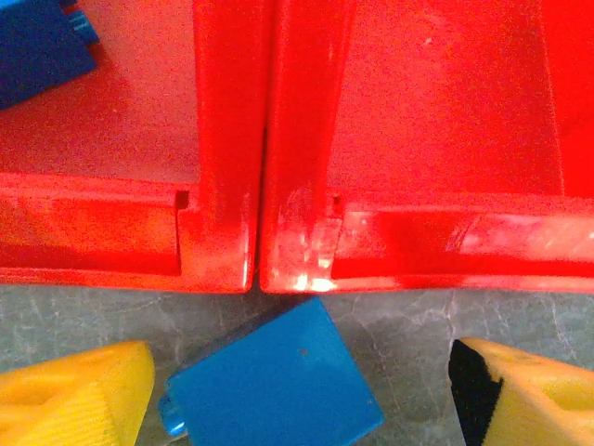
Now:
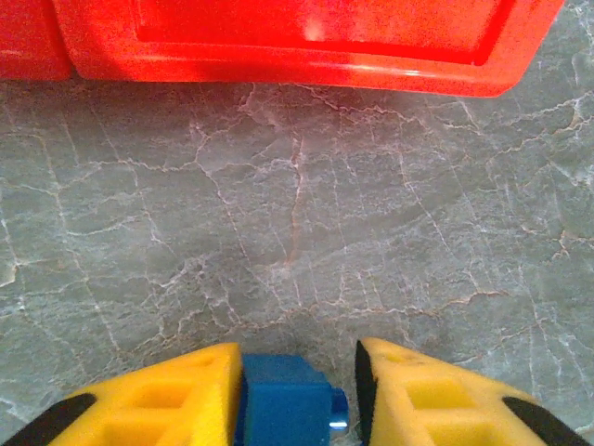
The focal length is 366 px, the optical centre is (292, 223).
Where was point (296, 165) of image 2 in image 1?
[448, 316]
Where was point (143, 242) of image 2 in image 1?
hidden
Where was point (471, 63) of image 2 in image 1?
out of view
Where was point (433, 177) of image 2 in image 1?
[588, 328]
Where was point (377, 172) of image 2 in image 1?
[529, 322]
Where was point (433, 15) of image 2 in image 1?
out of view
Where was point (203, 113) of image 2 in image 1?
hidden
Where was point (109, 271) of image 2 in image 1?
hidden
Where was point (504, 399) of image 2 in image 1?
on the gripper
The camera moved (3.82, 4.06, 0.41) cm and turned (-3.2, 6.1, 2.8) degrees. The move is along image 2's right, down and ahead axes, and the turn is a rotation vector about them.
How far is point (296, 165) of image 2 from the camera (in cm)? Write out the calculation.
Match in image 1: (448, 316)
Lens distortion: small
Without the rotation = (448, 316) rotated by (3.2, -6.1, -2.8) degrees = (406, 285)
Shift in y = 285 - 165 = 120 px
Pixels from centre = 285 - 223 = 62 px
Depth = (focal length × move down - pixels from centre × move ahead) / shift = (366 × 4.06 - 62 × 0.41) / 120 = (1485.96 - 25.42) / 120 = 1460.54 / 120 = 12.2 cm
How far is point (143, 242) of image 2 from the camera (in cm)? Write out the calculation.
Match in image 1: hidden, so can't triangulate
Estimated depth ≈ 10.8 cm
